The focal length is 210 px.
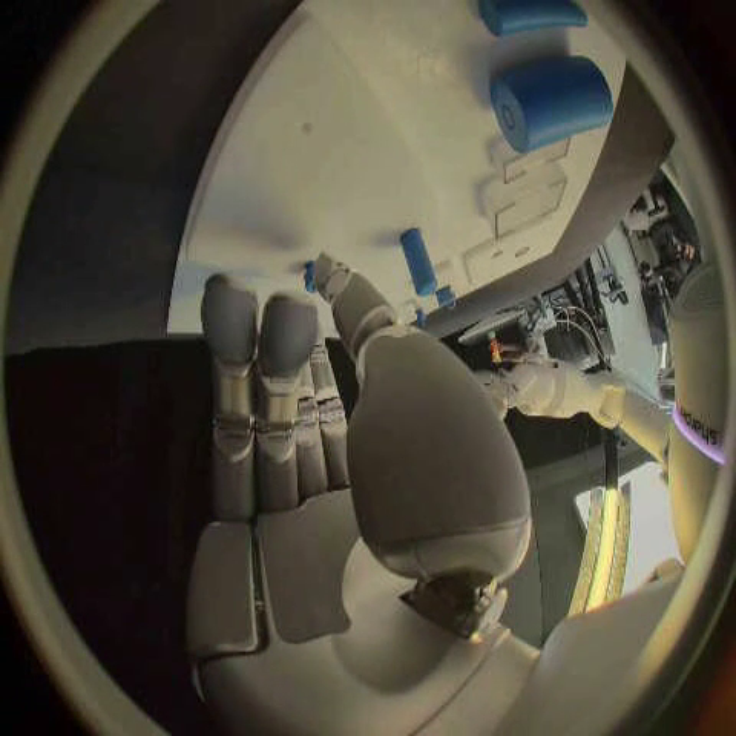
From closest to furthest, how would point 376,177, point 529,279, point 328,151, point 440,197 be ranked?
point 328,151 < point 376,177 < point 440,197 < point 529,279

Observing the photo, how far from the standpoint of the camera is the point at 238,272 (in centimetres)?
11.9

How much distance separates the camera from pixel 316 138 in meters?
0.067

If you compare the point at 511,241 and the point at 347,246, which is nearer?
the point at 347,246

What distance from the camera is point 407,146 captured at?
8.2 cm

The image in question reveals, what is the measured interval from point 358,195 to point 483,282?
29.8 cm

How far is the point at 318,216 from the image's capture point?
0.107 m

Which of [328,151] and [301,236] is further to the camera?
[301,236]

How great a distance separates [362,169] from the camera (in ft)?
0.291

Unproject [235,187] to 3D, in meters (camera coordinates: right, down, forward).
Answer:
(-0.059, -0.066, 0.071)

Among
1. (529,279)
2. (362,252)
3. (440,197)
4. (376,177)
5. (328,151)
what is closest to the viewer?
(328,151)

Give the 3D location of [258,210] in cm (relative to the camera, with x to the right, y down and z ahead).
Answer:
(-5.5, -6.5, 8.8)

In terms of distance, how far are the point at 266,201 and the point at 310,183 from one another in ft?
0.078

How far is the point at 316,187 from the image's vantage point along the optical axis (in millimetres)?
90

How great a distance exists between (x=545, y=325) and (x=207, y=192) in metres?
1.600

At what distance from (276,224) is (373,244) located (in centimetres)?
7.4

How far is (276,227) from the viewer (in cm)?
10.2

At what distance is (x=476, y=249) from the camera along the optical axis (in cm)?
19.4

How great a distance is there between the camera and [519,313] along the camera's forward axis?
1.351m

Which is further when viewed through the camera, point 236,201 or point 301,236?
point 301,236

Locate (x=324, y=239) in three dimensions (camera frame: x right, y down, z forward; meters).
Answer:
(-0.026, -0.067, 0.125)

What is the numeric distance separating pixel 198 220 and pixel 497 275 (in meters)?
0.387

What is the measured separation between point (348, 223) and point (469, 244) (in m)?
0.140
